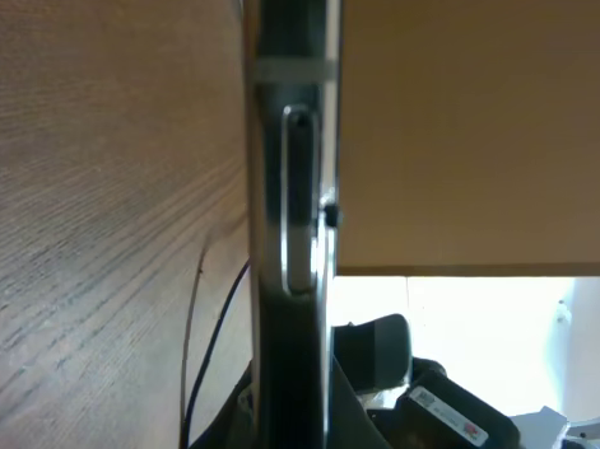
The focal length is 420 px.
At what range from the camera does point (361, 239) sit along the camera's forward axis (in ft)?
2.97

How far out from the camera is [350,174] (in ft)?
2.77

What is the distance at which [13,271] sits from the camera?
0.15 meters

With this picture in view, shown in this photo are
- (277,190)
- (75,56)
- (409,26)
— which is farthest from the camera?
(409,26)

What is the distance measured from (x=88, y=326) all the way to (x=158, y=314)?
58 millimetres

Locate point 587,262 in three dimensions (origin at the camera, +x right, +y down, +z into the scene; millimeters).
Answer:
(608, 80, 862)

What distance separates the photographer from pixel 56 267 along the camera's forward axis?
0.571 ft

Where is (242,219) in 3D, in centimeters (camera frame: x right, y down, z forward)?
(-5.5, -0.5, 39.8)

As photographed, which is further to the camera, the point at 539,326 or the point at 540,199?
the point at 539,326

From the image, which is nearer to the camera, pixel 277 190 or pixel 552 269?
pixel 277 190

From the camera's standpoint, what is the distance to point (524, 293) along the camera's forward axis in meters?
2.15

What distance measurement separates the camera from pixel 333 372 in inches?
3.16

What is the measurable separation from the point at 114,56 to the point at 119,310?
13.7 centimetres

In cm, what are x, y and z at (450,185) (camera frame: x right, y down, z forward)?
(30.1, -7.9, 82.6)

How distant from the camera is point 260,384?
0.06 meters

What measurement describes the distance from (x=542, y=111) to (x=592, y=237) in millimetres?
298

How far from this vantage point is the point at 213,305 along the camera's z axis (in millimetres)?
319

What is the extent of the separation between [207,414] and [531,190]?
2.509 feet

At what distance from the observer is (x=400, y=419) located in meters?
0.19

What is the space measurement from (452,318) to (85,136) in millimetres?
2292

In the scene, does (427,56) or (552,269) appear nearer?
(427,56)

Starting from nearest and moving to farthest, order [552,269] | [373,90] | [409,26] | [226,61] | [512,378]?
[226,61] < [409,26] < [373,90] < [552,269] < [512,378]

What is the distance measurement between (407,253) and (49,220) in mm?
812
